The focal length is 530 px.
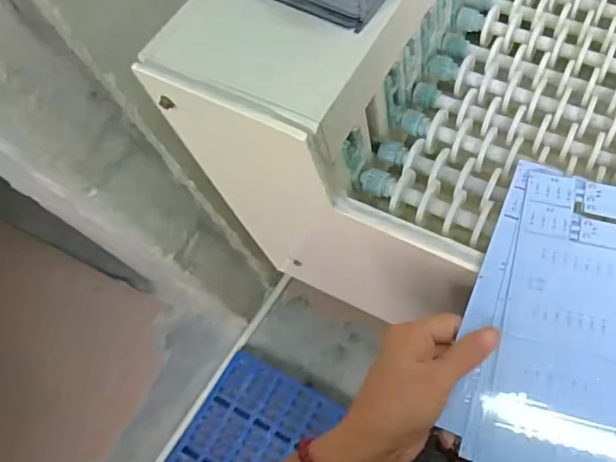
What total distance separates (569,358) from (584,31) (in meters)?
0.325

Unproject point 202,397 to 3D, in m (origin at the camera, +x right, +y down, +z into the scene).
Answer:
(-0.232, 0.396, 1.366)

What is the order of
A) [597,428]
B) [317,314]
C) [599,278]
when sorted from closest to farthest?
[597,428] < [599,278] < [317,314]

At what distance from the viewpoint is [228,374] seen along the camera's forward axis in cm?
135.2

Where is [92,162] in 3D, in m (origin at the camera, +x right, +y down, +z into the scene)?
(-0.268, -0.091, 0.759)

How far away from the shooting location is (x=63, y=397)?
72.88 inches

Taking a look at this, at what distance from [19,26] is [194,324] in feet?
3.111

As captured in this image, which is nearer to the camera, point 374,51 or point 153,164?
point 374,51

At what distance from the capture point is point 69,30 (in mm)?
637

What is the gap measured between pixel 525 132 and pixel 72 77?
52.2 cm

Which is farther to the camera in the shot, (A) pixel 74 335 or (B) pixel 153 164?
(A) pixel 74 335

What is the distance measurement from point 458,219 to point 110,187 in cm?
55.4

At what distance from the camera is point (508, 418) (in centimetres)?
33.4

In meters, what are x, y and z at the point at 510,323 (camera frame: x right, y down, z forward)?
(0.144, 0.065, 0.355)

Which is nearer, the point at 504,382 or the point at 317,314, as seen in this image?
the point at 504,382

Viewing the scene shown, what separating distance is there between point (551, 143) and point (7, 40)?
1.782 ft

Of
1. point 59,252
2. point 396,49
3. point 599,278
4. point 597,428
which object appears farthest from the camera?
point 59,252

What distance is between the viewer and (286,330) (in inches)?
54.63

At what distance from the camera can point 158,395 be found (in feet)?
4.643

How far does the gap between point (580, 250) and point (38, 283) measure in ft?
5.987

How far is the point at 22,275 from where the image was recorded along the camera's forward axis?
1868mm

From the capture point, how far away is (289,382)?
1.291m

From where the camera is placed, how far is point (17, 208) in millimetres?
1785
